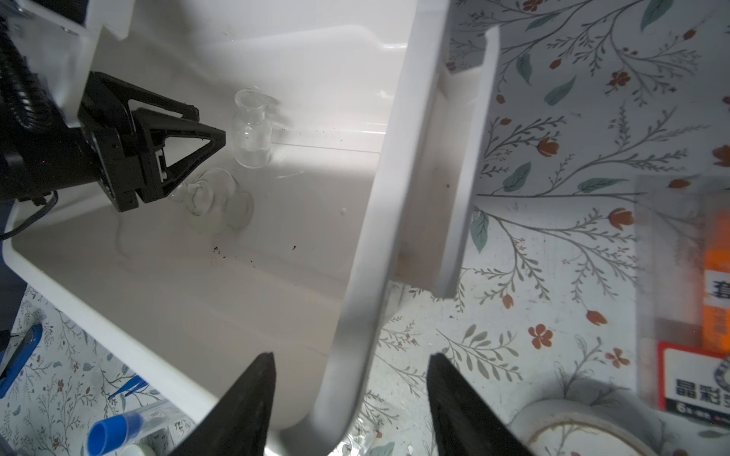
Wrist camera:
Pixel 548,150 sits 0.225 m from the camera.
Pixel 357,439 sits 0.237 m from the camera.
From the lens, pixel 638,242 is about 0.191 m away.
The distance between the lens and pixel 617,231 is 0.196 m.
Measured from the camera, pixel 155,347 is 0.125 m away.
The range from the camera to pixel 538,107 is 0.235 m.
The camera depth at pixel 229,53 is 0.239 m.
